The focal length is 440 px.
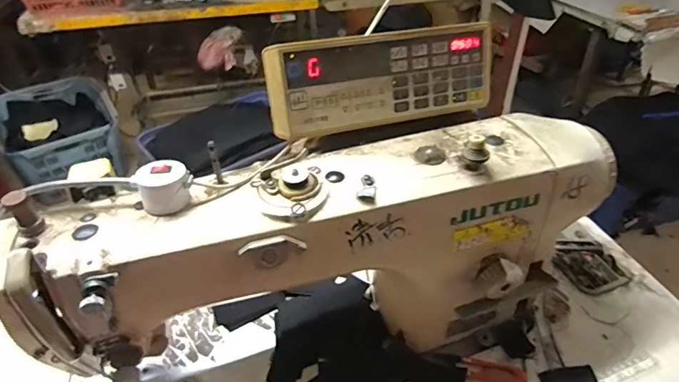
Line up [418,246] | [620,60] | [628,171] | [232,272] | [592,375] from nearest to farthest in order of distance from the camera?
1. [232,272]
2. [418,246]
3. [592,375]
4. [628,171]
5. [620,60]

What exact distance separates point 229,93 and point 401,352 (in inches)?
66.95

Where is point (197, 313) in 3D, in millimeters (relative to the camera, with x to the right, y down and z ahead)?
(-169, 147, 552)

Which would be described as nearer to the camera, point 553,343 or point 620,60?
point 553,343

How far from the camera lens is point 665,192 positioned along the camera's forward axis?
1405mm

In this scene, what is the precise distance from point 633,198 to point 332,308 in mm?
1400

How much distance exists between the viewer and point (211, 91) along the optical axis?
1.965 metres

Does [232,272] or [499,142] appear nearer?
[232,272]

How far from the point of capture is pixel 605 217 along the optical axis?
1547 millimetres

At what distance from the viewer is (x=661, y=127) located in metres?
1.448

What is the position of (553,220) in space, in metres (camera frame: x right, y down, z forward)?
(0.219, 0.030, 0.440)

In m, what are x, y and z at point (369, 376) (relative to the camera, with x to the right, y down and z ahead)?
(0.033, 0.199, 0.488)

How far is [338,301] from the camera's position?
54.4 centimetres

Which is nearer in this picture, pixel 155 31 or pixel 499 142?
pixel 499 142

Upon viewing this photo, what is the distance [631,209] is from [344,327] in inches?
54.57

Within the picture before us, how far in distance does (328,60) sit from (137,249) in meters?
0.215

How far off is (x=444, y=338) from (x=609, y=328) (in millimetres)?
204

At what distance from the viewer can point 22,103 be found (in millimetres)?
1886

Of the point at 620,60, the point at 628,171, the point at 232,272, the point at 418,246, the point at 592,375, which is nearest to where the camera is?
the point at 232,272

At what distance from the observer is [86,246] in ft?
1.072

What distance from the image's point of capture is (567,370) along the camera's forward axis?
1.591 feet

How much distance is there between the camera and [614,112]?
1.561 metres

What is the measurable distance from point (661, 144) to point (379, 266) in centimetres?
163.3
